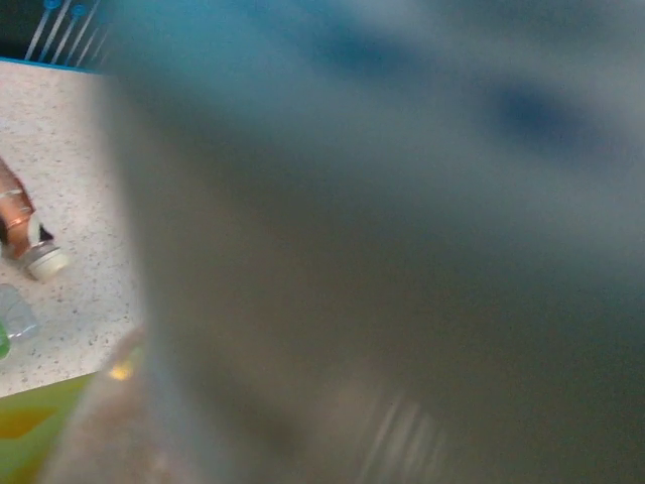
* **remaining stroke from the jaw tips to the brown bottle seen at [22, 228]:** 255 mm
* **side offset from the jaws to the brown bottle seen at [22, 228]:** left 286 mm
